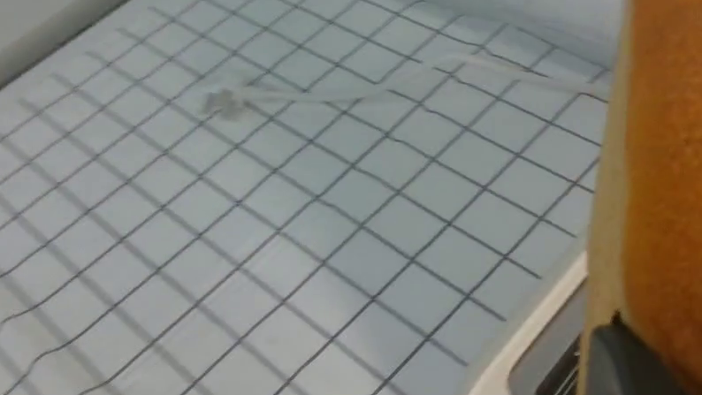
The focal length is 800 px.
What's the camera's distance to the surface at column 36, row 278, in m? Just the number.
0.632

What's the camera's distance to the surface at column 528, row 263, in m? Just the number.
0.543

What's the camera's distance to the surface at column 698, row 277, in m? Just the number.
0.097

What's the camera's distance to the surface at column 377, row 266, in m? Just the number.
0.569

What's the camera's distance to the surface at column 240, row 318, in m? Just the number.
0.565

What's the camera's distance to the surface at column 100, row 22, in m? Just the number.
0.859

